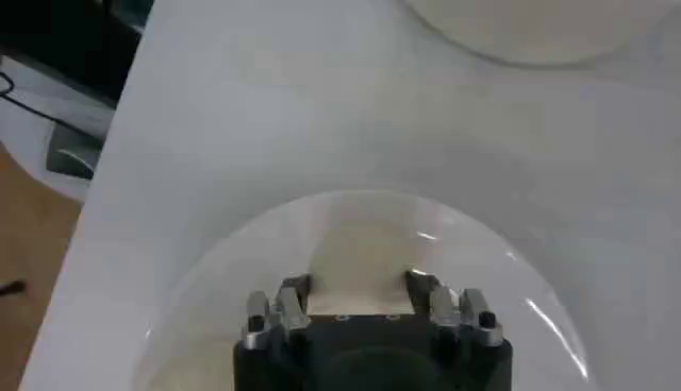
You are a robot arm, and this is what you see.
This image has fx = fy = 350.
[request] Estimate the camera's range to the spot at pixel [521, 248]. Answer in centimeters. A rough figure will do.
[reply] From the lens, the spot at pixel [521, 248] is about 27 centimetres away.
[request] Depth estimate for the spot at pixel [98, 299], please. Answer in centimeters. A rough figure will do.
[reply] The spot at pixel [98, 299] has a depth from the camera of 25 centimetres.
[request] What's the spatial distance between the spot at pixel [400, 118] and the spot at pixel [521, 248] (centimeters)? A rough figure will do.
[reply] The distance of the spot at pixel [400, 118] from the spot at pixel [521, 248] is about 14 centimetres.
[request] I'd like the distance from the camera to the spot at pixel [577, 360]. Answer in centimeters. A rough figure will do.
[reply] The distance between the lens and the spot at pixel [577, 360] is 24 centimetres.
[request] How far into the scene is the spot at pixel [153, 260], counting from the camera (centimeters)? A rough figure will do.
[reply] The picture puts the spot at pixel [153, 260] at a depth of 25 centimetres.
